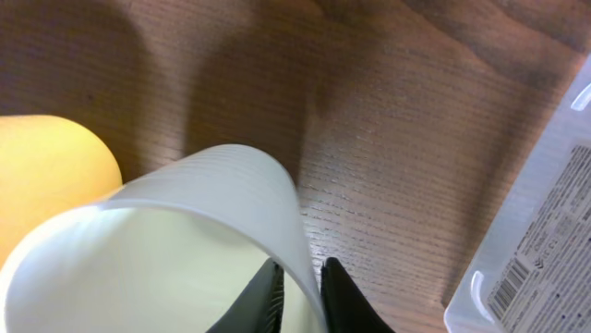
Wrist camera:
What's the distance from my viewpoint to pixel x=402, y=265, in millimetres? 160 mm
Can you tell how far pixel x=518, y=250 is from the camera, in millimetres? 150 mm
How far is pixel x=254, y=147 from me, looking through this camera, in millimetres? 139 mm
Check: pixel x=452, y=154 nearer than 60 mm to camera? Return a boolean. false
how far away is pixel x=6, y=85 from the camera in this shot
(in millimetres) 130 mm
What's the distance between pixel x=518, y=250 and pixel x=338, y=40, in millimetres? 136 mm
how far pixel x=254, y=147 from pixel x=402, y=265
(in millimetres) 100 mm
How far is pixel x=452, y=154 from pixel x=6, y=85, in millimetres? 202 mm
